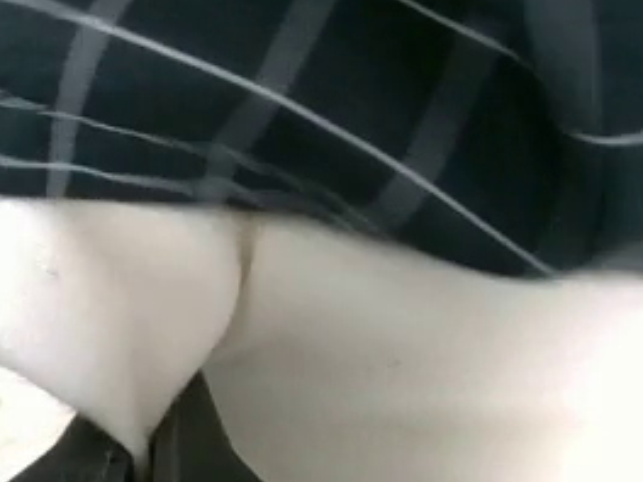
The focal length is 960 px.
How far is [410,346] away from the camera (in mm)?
183

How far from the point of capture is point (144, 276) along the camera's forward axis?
136 millimetres

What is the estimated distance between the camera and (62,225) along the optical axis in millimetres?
129

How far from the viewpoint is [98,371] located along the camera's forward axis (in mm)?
125

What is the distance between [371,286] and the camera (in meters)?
0.18

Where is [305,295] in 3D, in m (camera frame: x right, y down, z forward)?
(-0.003, 0.010, 0.175)

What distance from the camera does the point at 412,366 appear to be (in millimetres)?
185

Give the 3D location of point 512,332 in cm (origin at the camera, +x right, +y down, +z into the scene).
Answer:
(3.5, 1.7, 18.6)

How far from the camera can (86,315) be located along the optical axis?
128 millimetres

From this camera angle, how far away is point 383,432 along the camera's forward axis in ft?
0.61

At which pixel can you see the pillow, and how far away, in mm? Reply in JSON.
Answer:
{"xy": [127, 298], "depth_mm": 133}
